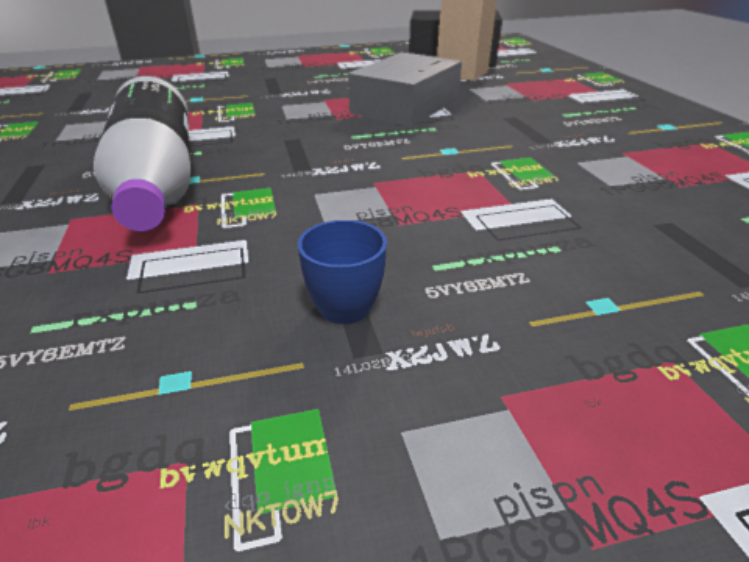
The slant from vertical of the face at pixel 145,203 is 0 deg.
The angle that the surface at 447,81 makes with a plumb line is 0 deg.
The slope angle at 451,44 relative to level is 90 deg.
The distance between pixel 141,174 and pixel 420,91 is 295 mm.
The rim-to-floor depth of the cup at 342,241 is 41 mm.
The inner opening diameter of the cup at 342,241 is 41 mm.
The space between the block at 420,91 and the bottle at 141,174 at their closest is 167 mm.
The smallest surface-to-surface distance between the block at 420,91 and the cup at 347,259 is 270 mm.
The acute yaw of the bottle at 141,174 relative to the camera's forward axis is 18 deg.
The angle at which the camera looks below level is 37 deg.
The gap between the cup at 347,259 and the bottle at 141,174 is 108 mm.
